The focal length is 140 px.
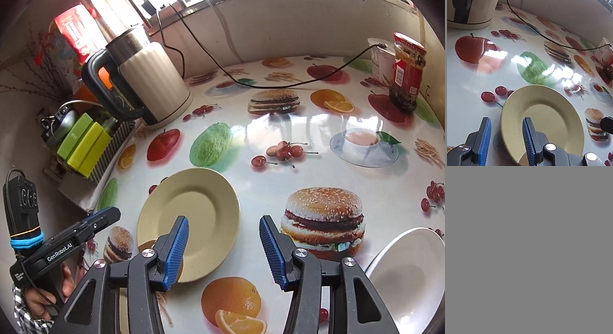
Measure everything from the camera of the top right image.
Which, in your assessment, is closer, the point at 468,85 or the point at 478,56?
the point at 468,85

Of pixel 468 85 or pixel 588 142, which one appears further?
pixel 588 142

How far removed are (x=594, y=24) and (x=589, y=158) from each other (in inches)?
24.93

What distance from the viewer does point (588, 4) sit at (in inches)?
18.54

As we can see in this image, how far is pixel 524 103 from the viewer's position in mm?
202

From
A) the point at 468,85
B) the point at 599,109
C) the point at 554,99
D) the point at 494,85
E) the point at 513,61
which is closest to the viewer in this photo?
the point at 468,85

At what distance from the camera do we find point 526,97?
21.0 cm

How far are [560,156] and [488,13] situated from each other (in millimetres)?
300

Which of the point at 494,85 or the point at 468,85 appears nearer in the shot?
the point at 468,85

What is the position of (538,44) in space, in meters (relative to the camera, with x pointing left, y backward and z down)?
(-0.025, -0.356, -0.104)

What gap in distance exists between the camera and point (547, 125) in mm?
206

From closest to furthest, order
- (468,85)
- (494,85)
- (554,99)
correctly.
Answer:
(468,85), (494,85), (554,99)

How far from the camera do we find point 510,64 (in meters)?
0.26

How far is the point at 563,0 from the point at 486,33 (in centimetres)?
36.8

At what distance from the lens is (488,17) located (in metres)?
0.28

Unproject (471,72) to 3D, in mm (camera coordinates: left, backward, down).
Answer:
(93, -202, -16)

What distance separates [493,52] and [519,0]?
32.1 centimetres

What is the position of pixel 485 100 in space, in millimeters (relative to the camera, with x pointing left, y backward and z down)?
(64, -188, 25)

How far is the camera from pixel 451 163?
0.06m

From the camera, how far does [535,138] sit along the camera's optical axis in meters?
0.09

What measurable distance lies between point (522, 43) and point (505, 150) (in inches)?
9.57

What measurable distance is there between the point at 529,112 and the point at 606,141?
0.22m

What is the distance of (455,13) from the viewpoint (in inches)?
8.60
